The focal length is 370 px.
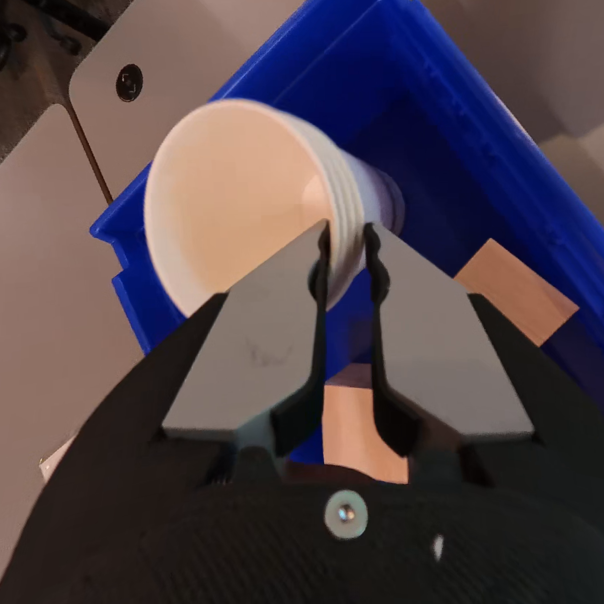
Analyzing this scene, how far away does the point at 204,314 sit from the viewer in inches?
3.65

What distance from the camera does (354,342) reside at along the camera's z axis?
267 mm

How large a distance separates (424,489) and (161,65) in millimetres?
394

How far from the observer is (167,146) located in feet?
0.472

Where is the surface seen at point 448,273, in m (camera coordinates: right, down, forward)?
(0.096, -0.020, 0.228)

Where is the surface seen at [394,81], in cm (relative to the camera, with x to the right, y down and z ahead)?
(5.9, -14.0, 21.2)

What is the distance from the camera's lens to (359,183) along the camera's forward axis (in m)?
0.142

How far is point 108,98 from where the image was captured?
36.6 cm

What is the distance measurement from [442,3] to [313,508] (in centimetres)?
28.6

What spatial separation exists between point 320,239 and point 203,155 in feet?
0.220

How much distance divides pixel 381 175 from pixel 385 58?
6.7 cm

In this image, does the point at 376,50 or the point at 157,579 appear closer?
the point at 157,579

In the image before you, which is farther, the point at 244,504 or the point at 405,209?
the point at 405,209

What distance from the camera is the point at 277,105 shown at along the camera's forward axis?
7.69 inches

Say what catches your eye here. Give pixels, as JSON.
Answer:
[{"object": "blue bin", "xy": [505, 199]}]

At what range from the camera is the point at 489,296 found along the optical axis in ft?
0.566

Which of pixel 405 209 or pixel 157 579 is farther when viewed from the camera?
pixel 405 209

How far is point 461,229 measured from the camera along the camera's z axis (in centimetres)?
22.0
